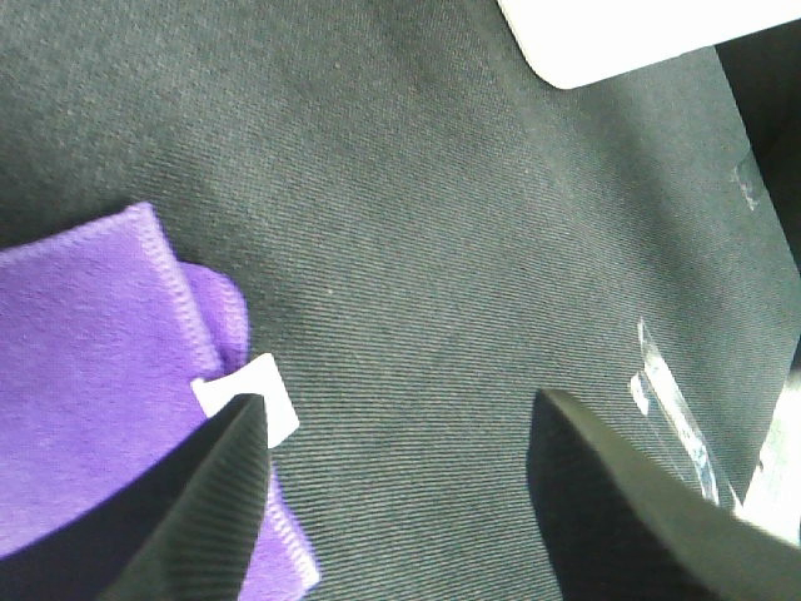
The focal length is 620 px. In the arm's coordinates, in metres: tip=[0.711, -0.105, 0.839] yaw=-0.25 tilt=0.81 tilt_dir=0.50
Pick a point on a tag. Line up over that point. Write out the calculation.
Tag: pixel (278, 410)
Spot straight below the gripper: (194, 405)
Offset right in the picture: about 0.027 m
Offset up in the picture: about -0.002 m
Picture right, in the arm's axes = (cos(yaw), sin(yaw)) = (cos(-0.25), sin(-0.25)) = (0.969, -0.247)
Picture up, in the arm's axes = (-sin(yaw), cos(yaw)) = (0.247, 0.969)
Move = offset right * picture right + offset up * picture up = 0.027 * (0.969, -0.247) + (-0.002) * (0.247, 0.969) = (0.026, -0.009) m
New position = tip + move = (0.711, -0.105) + (0.026, -0.009) = (0.737, -0.114) m
Length of the move = sqrt(0.026^2 + (-0.009)^2) = 0.028 m
Lined up before moving (within 0.02 m)? 0.028 >= 0.02, so no
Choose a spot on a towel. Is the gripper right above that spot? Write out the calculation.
Towel: pixel (88, 377)
Spot straight below the gripper: (194, 405)
Offset right in the picture: about -0.034 m
Offset up in the picture: about 0.009 m
Picture right, in the arm's axes = (cos(yaw), sin(yaw)) = (cos(-0.25), sin(-0.25)) = (0.969, -0.247)
Picture up, in the arm's axes = (-sin(yaw), cos(yaw)) = (0.247, 0.969)
Move = offset right * picture right + offset up * picture up = -0.034 * (0.969, -0.247) + 0.009 * (0.247, 0.969) = (-0.031, 0.017) m
New position = tip + move = (0.711, -0.105) + (-0.031, 0.017) = (0.680, -0.088) m
Length of the move = sqrt((-0.031)^2 + 0.017^2) = 0.035 m
Lined up (within 0.02 m)? 0.035 >= 0.02, so no
